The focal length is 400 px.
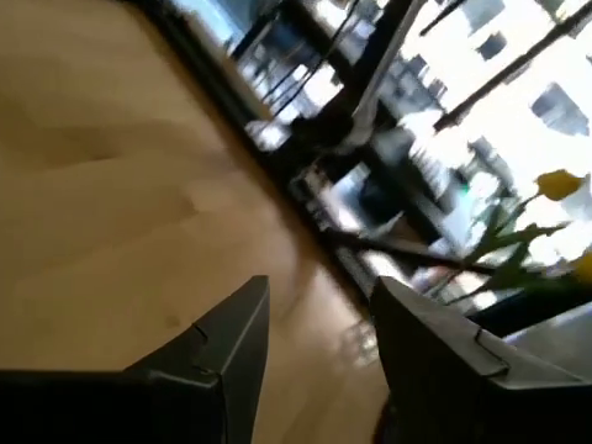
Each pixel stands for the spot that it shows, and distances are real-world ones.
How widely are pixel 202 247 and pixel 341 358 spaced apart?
0.236m

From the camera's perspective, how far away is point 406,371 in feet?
0.259

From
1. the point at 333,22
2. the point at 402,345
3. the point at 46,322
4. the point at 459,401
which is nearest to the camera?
the point at 459,401

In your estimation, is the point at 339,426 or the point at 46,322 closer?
the point at 46,322

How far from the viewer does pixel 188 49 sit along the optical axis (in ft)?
2.220

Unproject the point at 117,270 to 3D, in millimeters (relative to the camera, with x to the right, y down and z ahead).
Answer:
(-161, 44, 349)

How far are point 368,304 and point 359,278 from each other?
4.3cm

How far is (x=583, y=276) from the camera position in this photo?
19.00 inches

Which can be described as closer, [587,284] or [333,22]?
[587,284]

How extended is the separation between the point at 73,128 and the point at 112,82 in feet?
0.400

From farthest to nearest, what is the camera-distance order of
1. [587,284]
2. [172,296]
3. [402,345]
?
[587,284] → [172,296] → [402,345]

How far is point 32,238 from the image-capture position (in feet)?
1.010

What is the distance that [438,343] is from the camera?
0.222 ft

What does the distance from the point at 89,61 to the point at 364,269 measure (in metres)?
0.499

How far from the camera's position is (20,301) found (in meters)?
0.276

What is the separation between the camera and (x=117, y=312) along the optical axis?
32.7 centimetres

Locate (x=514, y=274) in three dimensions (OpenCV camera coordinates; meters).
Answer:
(0.277, 0.067, 0.520)

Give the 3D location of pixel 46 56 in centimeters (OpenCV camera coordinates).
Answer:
(-28.1, -18.7, 43.1)

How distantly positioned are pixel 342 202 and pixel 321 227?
0.092m

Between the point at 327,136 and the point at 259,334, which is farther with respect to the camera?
the point at 327,136

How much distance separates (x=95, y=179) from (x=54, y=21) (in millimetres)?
242

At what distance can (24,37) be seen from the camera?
42.1 centimetres

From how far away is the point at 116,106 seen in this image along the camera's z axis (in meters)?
0.472
